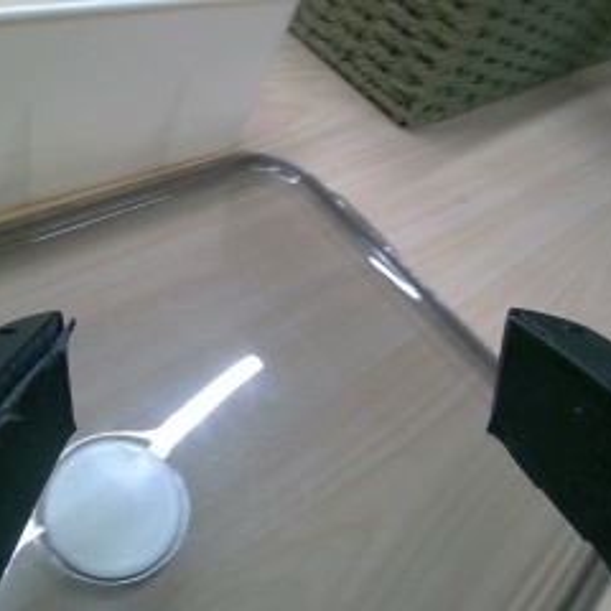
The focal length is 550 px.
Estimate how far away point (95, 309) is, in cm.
18.3
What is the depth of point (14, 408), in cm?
7.4
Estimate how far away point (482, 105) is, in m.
0.345
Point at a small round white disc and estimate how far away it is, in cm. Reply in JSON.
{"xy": [115, 502], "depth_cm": 14.1}
